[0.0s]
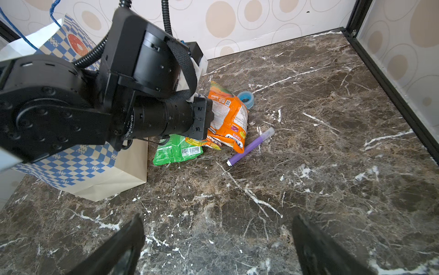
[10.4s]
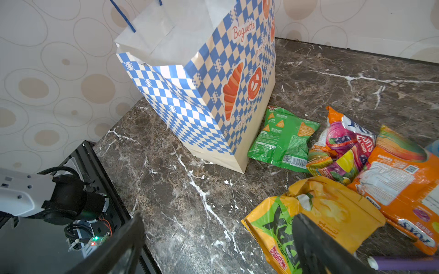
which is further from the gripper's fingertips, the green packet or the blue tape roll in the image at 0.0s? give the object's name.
the blue tape roll
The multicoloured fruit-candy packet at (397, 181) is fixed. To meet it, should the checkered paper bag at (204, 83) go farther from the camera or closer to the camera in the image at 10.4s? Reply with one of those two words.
farther
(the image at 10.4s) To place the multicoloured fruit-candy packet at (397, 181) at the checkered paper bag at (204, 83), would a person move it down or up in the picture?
up
